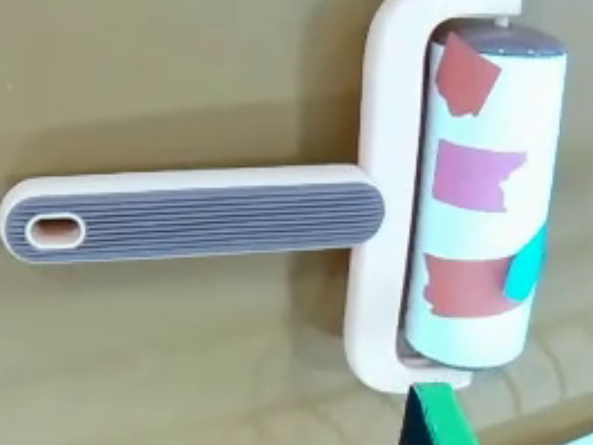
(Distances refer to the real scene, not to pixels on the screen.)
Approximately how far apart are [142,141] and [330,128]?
60 millimetres

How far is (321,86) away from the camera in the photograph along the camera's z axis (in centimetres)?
25.0

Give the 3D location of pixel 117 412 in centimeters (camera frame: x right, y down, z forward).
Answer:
(-6.0, 6.6, 26.8)

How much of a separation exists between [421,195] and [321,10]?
0.209 feet

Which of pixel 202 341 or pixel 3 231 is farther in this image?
pixel 202 341

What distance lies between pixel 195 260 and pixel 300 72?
0.223 feet

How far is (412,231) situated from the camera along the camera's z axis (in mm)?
255

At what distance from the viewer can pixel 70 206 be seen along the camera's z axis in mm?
218

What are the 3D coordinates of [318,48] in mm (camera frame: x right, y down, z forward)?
(8, -53, 245)

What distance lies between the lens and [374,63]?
23.6 centimetres

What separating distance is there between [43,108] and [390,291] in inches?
4.79

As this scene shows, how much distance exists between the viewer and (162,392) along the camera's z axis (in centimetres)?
27.1

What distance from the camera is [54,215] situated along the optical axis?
0.22 metres

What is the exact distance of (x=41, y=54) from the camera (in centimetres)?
21.7

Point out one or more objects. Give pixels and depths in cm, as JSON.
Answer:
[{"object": "lint roller", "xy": [345, 222], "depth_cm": 24.3}]

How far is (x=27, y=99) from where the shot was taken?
0.22 m

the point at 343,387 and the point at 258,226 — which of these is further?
the point at 343,387
